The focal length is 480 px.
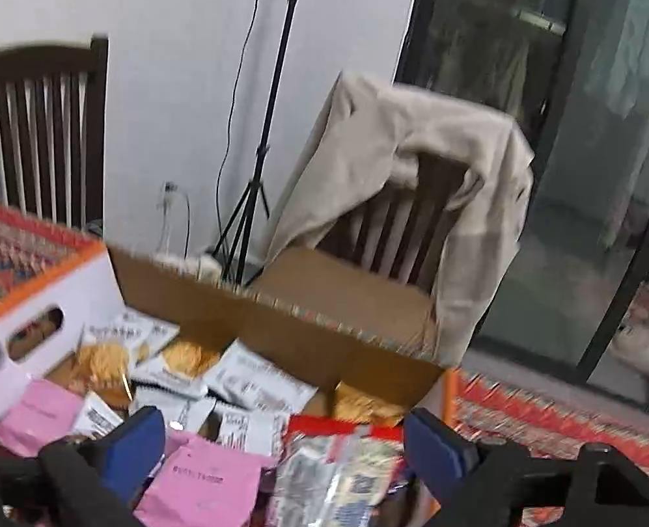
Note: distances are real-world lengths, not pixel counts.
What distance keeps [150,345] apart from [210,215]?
144.4 cm

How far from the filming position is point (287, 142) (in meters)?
1.688

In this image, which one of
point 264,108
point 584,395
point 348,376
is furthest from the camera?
point 584,395

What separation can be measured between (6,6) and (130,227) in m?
0.791

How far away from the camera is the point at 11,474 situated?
2.74 inches

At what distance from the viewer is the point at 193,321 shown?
0.416 metres

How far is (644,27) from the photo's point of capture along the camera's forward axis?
140.6 cm

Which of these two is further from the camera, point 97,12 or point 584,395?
point 584,395

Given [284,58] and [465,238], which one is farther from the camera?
[284,58]

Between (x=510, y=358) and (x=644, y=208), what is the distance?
85.4cm

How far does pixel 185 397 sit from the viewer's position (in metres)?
0.339

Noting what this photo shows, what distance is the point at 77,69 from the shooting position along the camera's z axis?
0.905 m

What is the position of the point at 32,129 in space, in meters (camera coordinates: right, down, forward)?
(-0.589, -0.289, 0.837)

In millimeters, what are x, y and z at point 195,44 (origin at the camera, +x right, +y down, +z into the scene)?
(-373, -665, 1313)

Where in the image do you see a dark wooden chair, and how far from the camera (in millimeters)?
(38, 125), 847 millimeters

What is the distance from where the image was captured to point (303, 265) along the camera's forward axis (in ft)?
3.589

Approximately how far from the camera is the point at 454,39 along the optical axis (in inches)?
64.14

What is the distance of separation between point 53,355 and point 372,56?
1.530 meters
